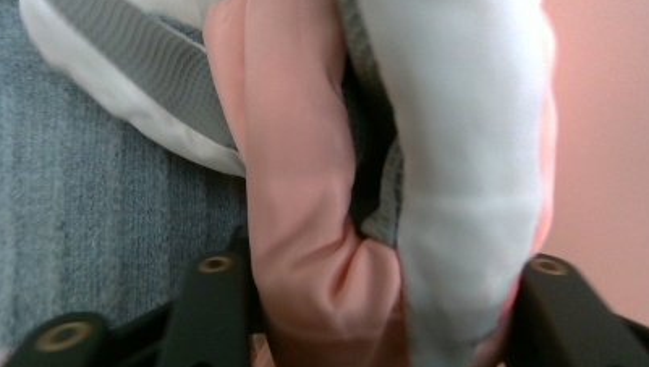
Query: Depth estimate for point (x=429, y=157), please.
Result: The camera's distance to point (x=429, y=157) comes out to 6cm.
Query: Can you measure point (x=633, y=177) to point (x=428, y=325)?
Result: Straight-line distance, point (x=633, y=177) to point (x=428, y=325): 27cm.
Query: Is the gap between the camera and point (x=633, y=177) smaller than 10cm?
Result: no
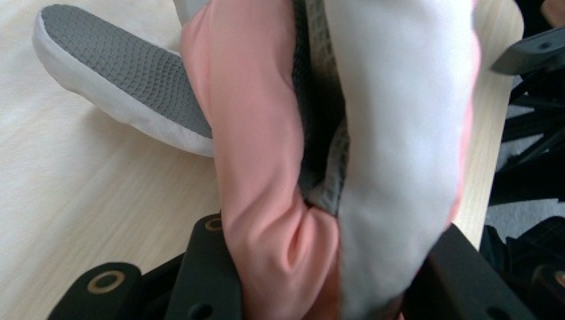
Query: Depth estimate for point (x=540, y=183), please.
Result: The camera's distance to point (x=540, y=183) comes out to 36cm.
Query: Can you measure point (x=444, y=239) to point (x=95, y=243)?
Result: Straight-line distance, point (x=444, y=239) to point (x=95, y=243): 12cm.
Query: Is the gap between the camera and point (x=507, y=180) smaller than 27cm?
Result: no
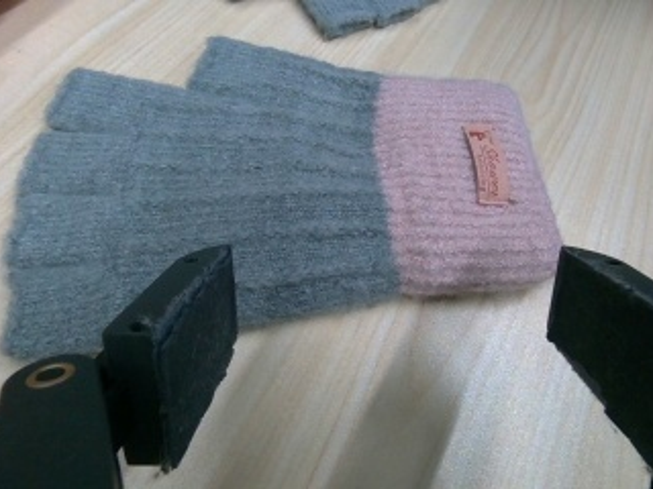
Query: Depth estimate for point (x=590, y=174), please.
Result: The camera's distance to point (x=590, y=174) comes out to 17cm.
Query: Can you measure point (x=358, y=451) to point (x=11, y=115)?
Result: Straight-line distance, point (x=358, y=451) to point (x=11, y=115): 15cm.
Query: Is the gap between the camera and point (x=619, y=394) smaller than 12cm?
Result: yes
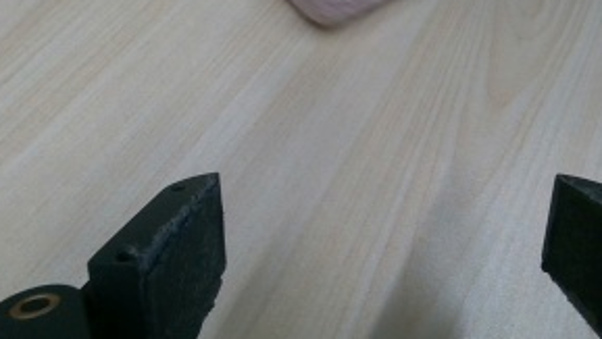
Query: Depth estimate for point (x=11, y=86), please.
Result: The camera's distance to point (x=11, y=86) comes out to 15cm.
Query: Can you measure point (x=240, y=63) to point (x=284, y=138)?
Result: Straight-line distance, point (x=240, y=63) to point (x=284, y=138): 3cm.
Query: Is the gap between the camera and point (x=240, y=63) smaller than 40cm?
Result: yes
